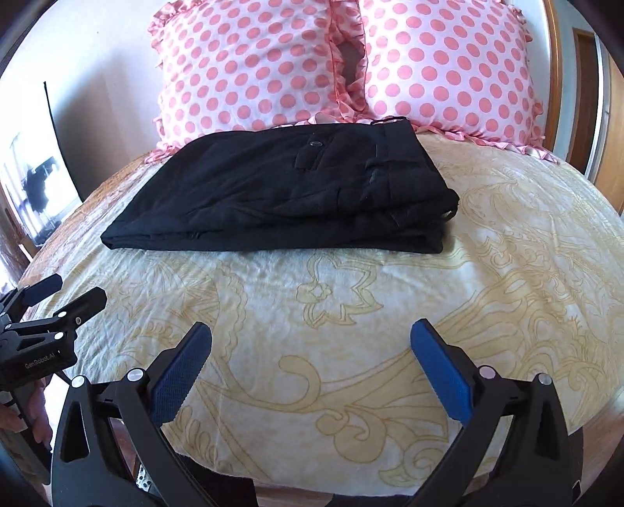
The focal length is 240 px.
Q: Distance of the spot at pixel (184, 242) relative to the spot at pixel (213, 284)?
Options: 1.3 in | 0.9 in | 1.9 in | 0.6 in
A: 1.9 in
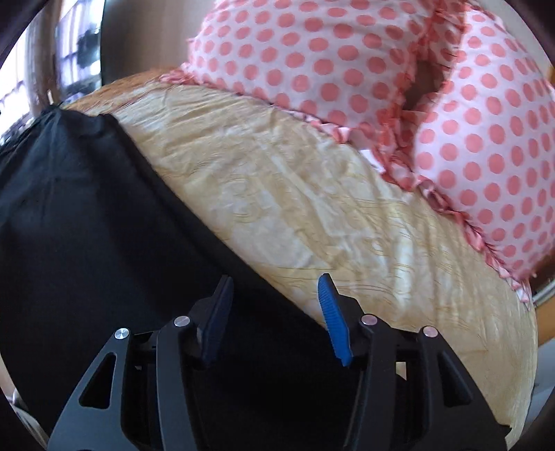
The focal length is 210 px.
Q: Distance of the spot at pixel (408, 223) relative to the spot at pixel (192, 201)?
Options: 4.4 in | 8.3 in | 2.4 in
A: 8.3 in
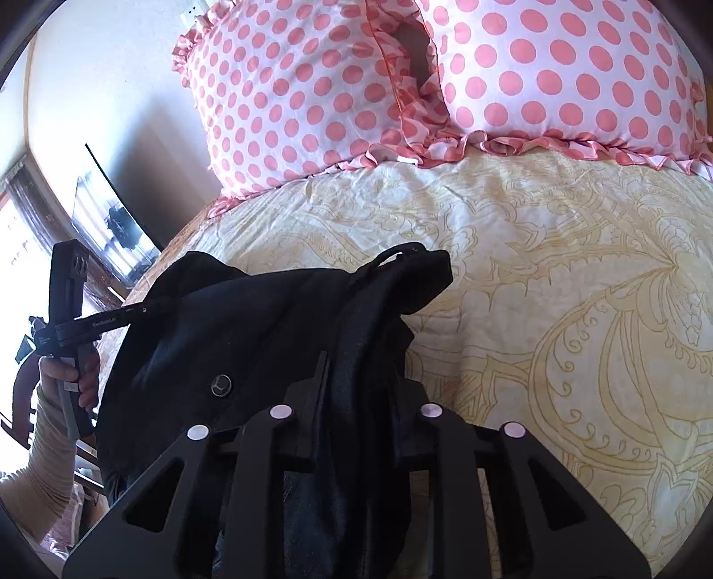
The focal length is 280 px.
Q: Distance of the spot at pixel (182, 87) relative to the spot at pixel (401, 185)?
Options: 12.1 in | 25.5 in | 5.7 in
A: 25.5 in
